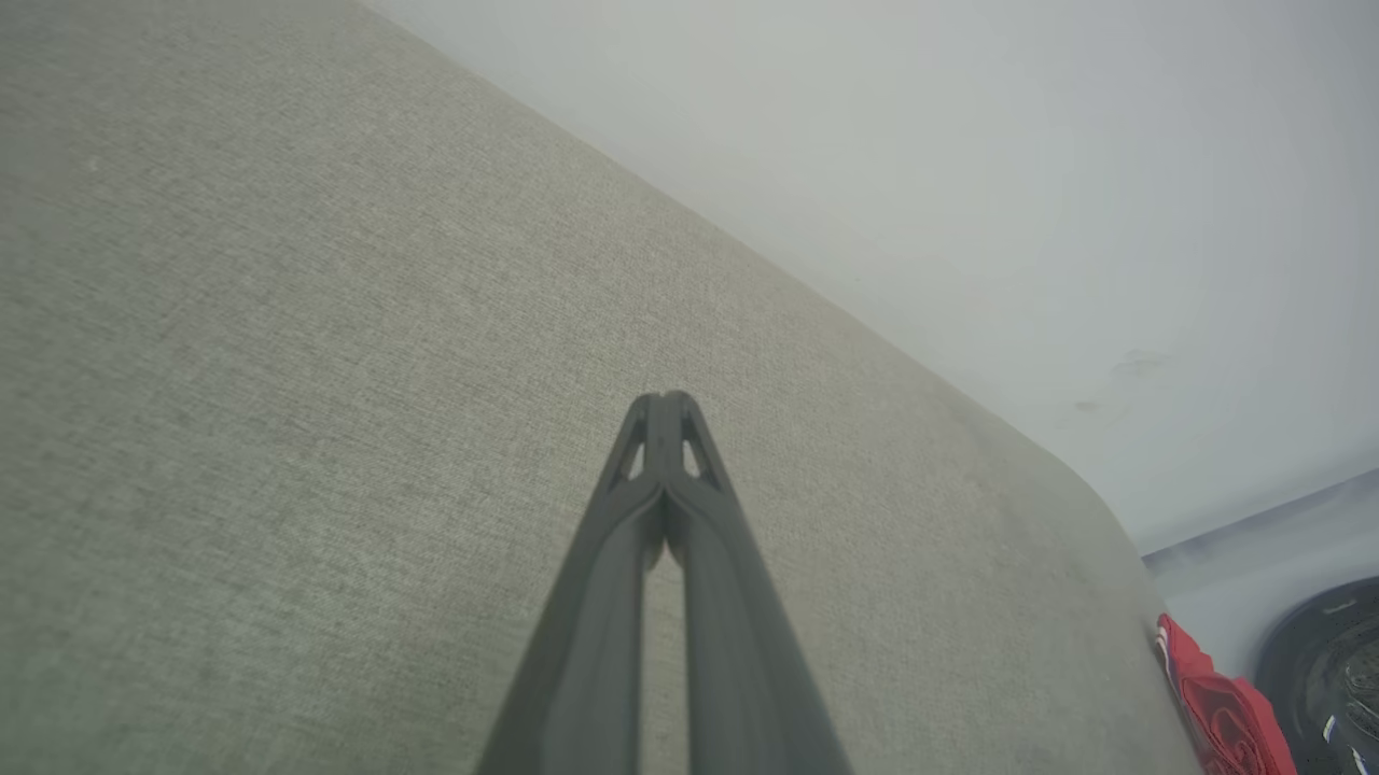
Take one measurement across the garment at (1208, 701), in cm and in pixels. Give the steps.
True size ≈ 5.4 cm
Edges: (1182, 711), (1252, 685)
Size in the image = √((1252 − 1182)² + (711 − 685)²) = 75 px
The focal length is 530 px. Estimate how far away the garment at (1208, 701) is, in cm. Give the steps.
Distance = focal length × true size / size in the image = 530 × 5.4 / 75 = 38.2 cm
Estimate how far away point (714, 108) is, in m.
0.568
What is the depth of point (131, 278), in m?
0.162
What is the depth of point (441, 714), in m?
0.147
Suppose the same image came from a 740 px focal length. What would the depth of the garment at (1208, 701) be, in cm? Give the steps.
Distance = focal length × true size / size in the image = 740 × 5.4 / 75 = 53.3 cm
